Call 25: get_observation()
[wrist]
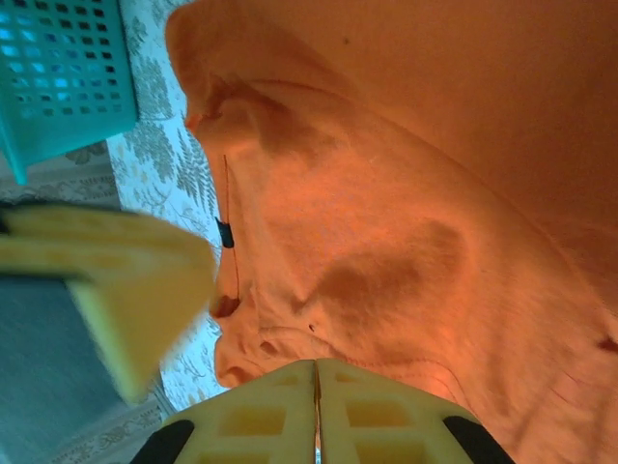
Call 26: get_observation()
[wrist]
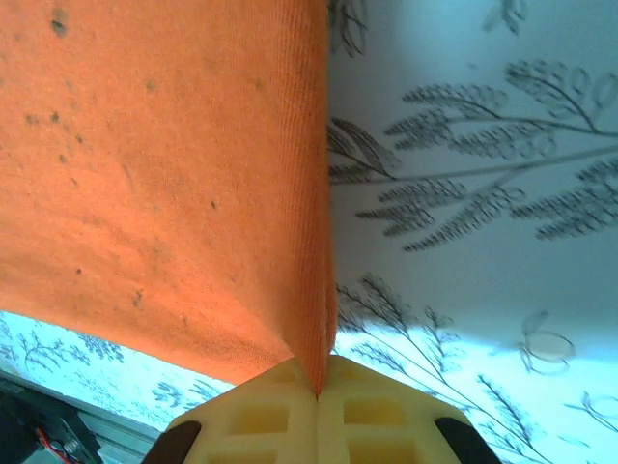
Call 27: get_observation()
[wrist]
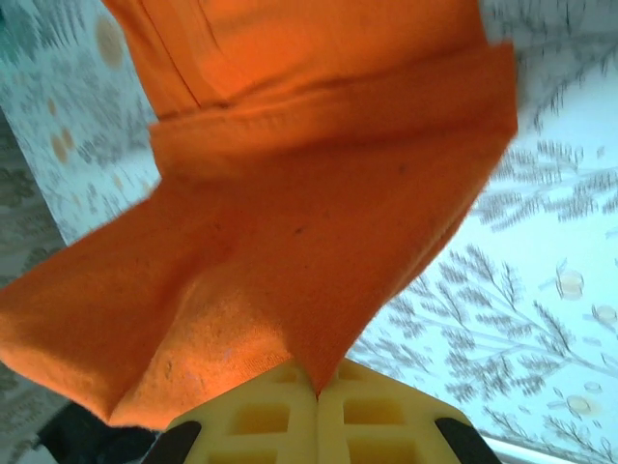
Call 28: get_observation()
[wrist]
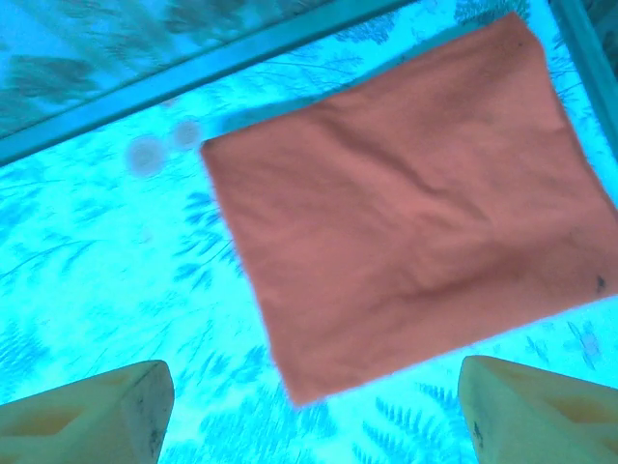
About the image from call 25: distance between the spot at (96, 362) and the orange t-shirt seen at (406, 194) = 109 mm
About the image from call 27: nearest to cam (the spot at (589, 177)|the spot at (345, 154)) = the spot at (589, 177)
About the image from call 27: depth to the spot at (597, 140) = 143 mm
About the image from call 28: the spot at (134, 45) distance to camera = 300 mm
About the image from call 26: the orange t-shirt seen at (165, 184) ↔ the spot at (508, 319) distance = 97 mm
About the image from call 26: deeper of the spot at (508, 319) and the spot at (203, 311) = the spot at (203, 311)
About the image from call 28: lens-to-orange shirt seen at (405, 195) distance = 266 mm
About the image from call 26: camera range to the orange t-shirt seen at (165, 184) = 108 mm
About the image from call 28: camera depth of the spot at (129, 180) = 318 mm
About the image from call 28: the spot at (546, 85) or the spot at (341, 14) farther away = the spot at (341, 14)
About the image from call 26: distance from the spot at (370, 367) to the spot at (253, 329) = 39 mm
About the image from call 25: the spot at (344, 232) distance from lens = 162 mm
